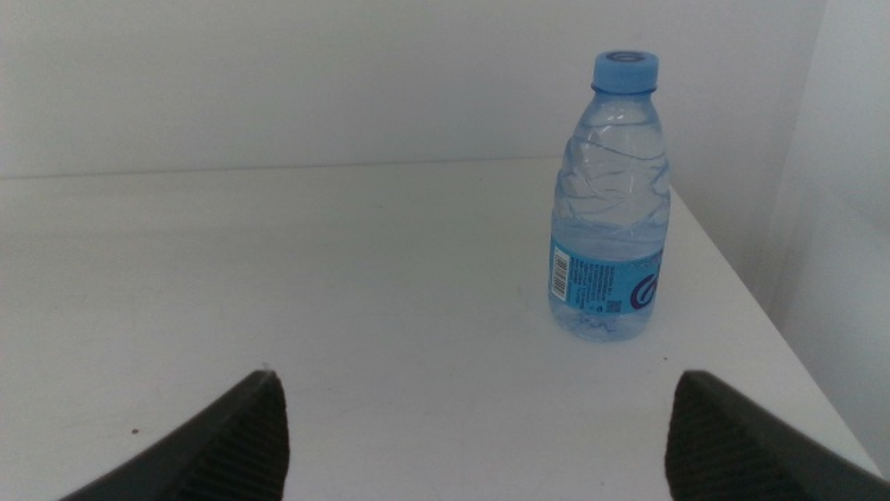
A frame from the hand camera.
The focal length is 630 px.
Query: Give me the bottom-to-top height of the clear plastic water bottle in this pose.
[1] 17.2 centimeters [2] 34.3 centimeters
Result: 1
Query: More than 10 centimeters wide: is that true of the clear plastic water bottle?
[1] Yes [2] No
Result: 2
